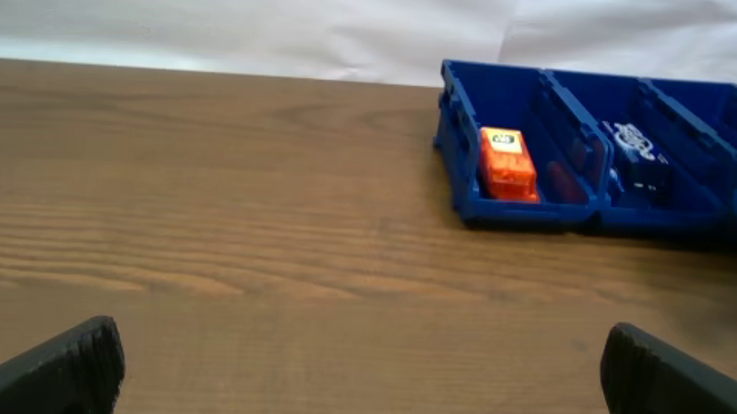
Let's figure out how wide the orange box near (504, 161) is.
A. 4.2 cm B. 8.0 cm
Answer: A.
